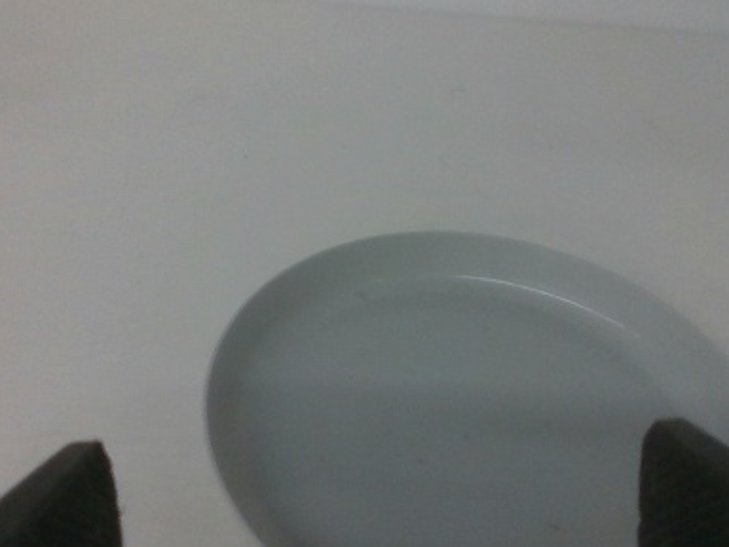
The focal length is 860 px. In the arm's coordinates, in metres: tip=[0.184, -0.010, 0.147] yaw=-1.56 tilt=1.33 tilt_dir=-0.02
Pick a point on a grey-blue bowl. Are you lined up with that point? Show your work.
Grey-blue bowl: pixel (483, 403)
Going straight down, the gripper lands: below the picture
Gap right in the picture ≈ 0.051 m
Gap up in the picture ≈ 0.137 m
Picture right, in the arm's axes = (cos(yaw), sin(yaw)) = (cos(-1.56), sin(-1.56)) = (0.011, -1.000)
Picture up, in the arm's axes = (-sin(yaw), cos(yaw)) = (1.000, 0.011)
Move = gap right × picture right + gap up × picture up = 0.051 × (0.011, -1.000) + 0.137 × (1.000, 0.011) = (0.138, -0.049) m
Goal = tip + move = (0.184, -0.010) + (0.138, -0.049) = (0.322, -0.059) m
Distance to move = √(0.138² + (-0.049)²) = 0.146 m
Lined up (within 0.02 m)? 0.146 ≥ 0.02, so no
